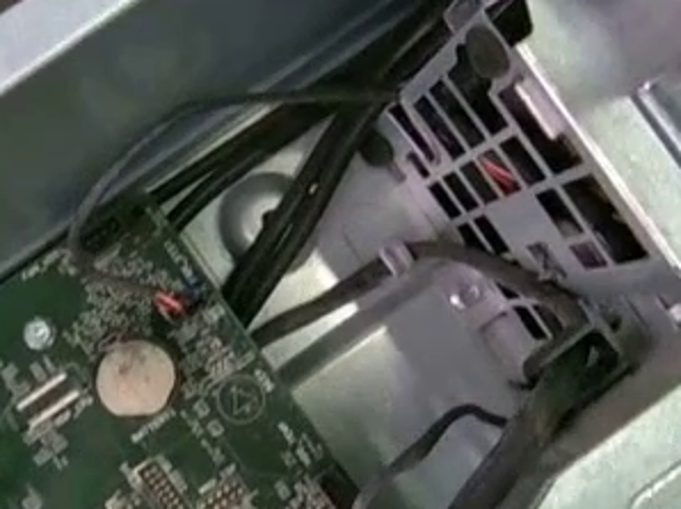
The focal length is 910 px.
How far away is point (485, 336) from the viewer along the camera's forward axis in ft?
0.864

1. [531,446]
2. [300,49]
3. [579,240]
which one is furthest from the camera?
[300,49]

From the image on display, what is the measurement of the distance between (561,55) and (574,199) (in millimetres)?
31

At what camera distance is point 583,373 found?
18.5 centimetres

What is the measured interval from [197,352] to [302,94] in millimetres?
70

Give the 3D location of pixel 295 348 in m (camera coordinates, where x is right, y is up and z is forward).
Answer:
(-0.013, -0.026, 0.253)

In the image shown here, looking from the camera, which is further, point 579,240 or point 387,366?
point 387,366

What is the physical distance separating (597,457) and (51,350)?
0.134 m

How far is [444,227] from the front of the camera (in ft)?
0.852

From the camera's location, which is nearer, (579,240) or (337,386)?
(579,240)

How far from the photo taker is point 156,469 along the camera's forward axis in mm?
228

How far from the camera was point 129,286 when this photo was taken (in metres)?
0.228

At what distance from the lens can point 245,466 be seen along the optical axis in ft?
0.763

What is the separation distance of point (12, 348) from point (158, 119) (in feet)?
0.259

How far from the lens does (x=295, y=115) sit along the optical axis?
25.9cm

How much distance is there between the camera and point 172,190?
24.8 cm

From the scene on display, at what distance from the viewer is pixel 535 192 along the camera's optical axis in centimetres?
20.1

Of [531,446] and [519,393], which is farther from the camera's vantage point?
[519,393]

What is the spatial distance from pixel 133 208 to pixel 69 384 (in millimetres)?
49

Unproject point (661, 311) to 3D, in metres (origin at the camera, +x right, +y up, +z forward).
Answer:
(0.060, -0.011, 0.184)

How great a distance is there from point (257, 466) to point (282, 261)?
5.6 cm

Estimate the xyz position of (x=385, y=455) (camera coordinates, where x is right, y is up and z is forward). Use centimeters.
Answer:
(1.2, -5.6, 25.3)

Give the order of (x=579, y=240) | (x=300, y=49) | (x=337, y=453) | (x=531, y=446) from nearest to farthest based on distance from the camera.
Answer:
(x=531, y=446)
(x=579, y=240)
(x=300, y=49)
(x=337, y=453)
